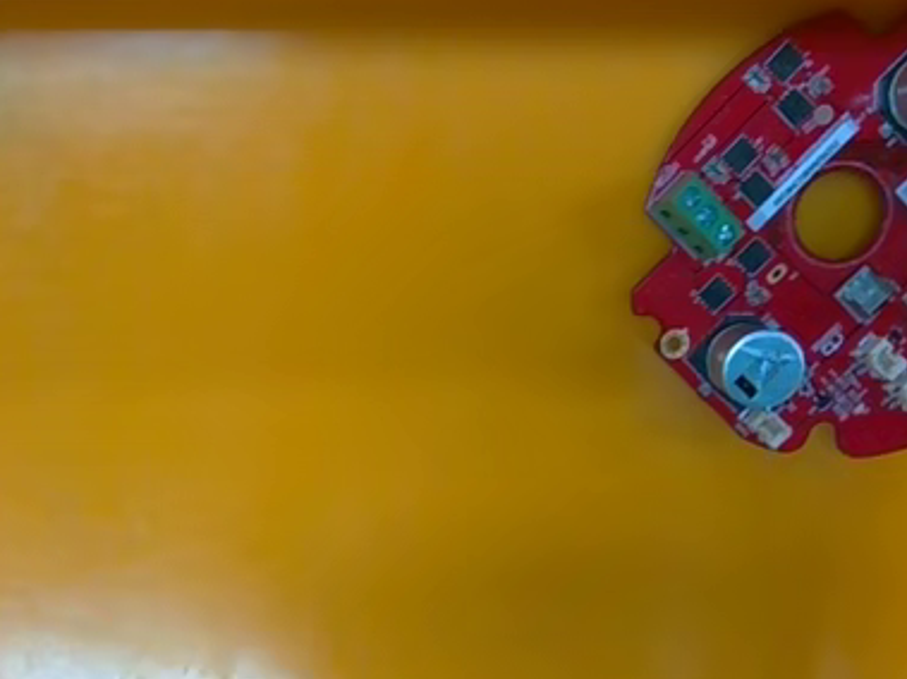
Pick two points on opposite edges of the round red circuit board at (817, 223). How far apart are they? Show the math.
Actual span ~ 8.2 cm
Edges: (817, 17), (817, 424)
Apparent span = 424 - 17 = 407 px
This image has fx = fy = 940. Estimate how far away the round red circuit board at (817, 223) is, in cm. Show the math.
Depth = focal length * actual span / apparent span = 940 * 8.2 / 407 = 18.9 cm
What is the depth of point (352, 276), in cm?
20.0
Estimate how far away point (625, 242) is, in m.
0.20
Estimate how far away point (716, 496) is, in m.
0.23
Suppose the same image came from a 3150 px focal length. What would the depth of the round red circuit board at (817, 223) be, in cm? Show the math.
Depth = focal length * actual span / apparent span = 3150 * 8.2 / 407 = 63.5 cm
